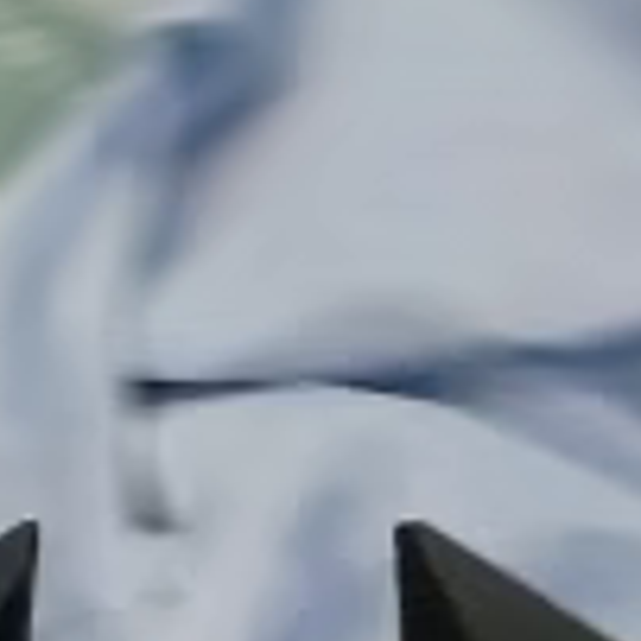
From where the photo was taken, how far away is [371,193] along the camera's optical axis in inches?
13.39

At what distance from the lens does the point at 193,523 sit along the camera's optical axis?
14.98 inches

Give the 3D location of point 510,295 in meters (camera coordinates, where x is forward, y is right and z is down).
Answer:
(0.322, 0.041, -0.006)

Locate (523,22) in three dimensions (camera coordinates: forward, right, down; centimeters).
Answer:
(31.4, 4.3, -6.4)

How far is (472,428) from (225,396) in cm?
7.0

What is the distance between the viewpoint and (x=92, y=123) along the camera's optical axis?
38.3 cm

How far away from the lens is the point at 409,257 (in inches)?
13.21

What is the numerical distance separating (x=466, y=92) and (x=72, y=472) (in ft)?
0.53

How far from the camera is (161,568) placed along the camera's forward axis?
389 millimetres

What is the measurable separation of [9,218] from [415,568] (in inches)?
9.72

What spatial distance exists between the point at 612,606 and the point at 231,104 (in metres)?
0.15

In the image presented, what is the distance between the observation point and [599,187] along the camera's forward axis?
309mm

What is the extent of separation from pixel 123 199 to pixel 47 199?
0.085 feet

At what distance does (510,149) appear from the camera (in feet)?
1.05

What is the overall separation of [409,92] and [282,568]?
12.2 cm

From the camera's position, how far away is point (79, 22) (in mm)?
389

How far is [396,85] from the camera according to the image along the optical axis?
0.33 metres

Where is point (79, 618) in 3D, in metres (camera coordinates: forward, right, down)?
(0.409, -0.068, 0.084)
